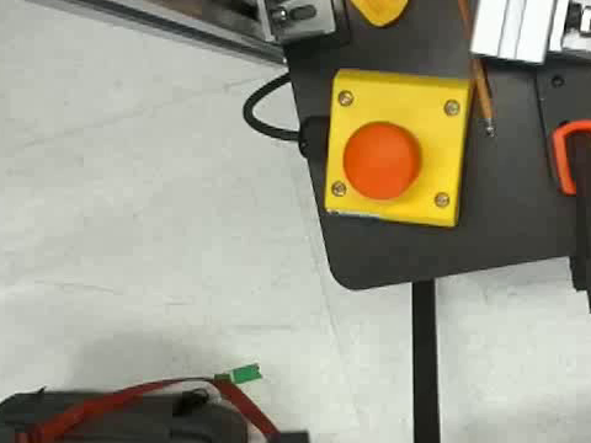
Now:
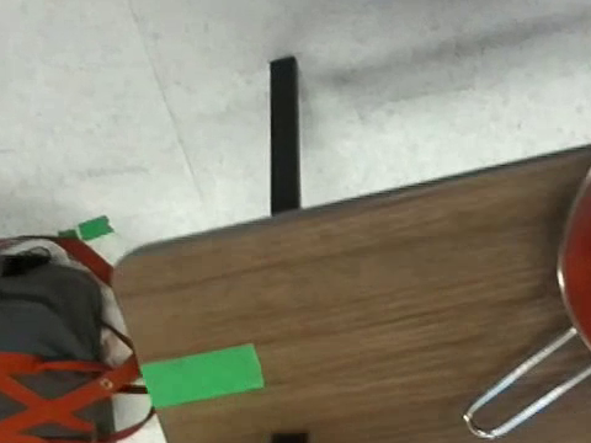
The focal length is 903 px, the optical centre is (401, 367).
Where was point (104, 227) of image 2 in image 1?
[254, 373]
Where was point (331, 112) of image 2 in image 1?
[459, 291]
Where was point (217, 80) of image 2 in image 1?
hidden
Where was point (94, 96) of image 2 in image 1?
[258, 265]
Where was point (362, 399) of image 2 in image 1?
out of view
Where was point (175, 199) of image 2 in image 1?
[318, 353]
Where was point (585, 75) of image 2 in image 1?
out of view
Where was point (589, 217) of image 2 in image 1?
out of view
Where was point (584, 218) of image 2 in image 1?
out of view
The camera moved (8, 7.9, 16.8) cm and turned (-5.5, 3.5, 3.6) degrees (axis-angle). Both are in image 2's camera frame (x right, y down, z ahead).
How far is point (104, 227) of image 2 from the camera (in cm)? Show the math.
Same point in image 1: (254, 373)
Lens distortion: small
Without the rotation = (254, 373) rotated by (5.5, -3.5, -3.6) degrees = (194, 297)
Parallax in x = 194 - 104 = 90 px
Pixels from centre = 194 - 401 = -207 px
Depth = (focal length * move right - pixels from centre * move ahead) / parallax = (903 * 8 - (-207) * 16.8) / 90 = (7224 - (-3477.6)) / 90 = 10701.6 / 90 = 118.9 cm
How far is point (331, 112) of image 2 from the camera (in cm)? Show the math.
Same point in image 1: (459, 291)
Lens distortion: small
Without the rotation = (459, 291) rotated by (5.5, -3.5, -3.6) degrees = (396, 201)
Parallax in y = 201 - 112 = 89 px
Pixels from centre = 201 - 367 = -166 px
Depth = (focal length * move down - pixels from centre * move ahead) / parallax = (903 * 7.9 - (-166) * 16.8) / 89 = (7133.7 - (-2788.8)) / 89 = 9922.5 / 89 = 111.5 cm
